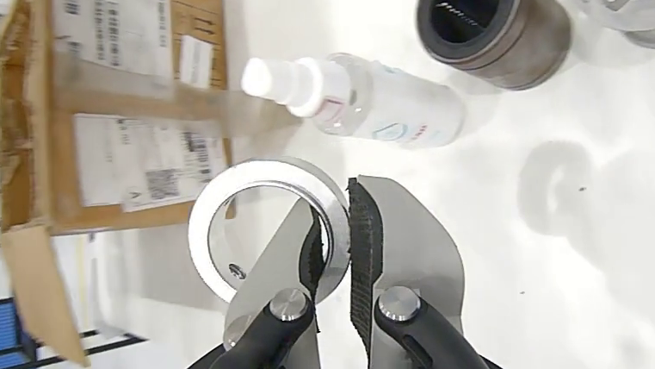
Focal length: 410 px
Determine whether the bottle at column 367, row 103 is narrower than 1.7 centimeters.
No.
